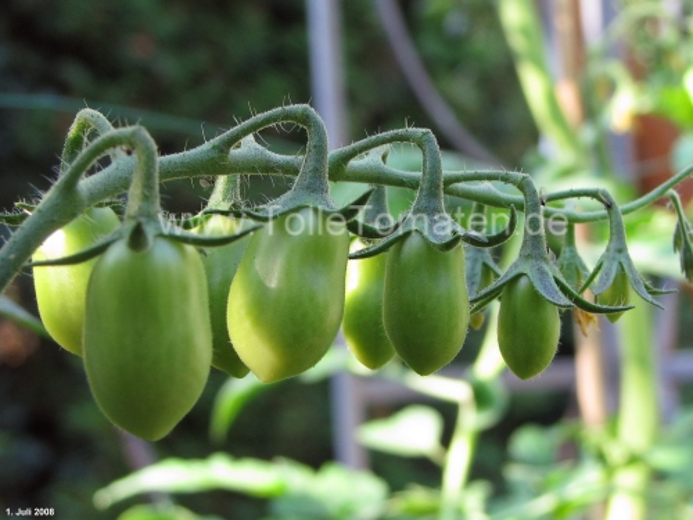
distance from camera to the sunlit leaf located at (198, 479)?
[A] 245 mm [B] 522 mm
[B] 522 mm

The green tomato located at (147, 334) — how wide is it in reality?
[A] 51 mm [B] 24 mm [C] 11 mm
[B] 24 mm

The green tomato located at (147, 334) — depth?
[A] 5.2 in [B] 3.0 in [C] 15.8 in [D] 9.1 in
[D] 9.1 in

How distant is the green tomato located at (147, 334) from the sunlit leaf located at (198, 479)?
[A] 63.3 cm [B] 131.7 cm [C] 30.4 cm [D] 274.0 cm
[C] 30.4 cm

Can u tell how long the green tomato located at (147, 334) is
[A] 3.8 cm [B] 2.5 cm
[A] 3.8 cm

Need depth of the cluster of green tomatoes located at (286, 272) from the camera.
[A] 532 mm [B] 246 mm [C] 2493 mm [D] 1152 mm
[B] 246 mm

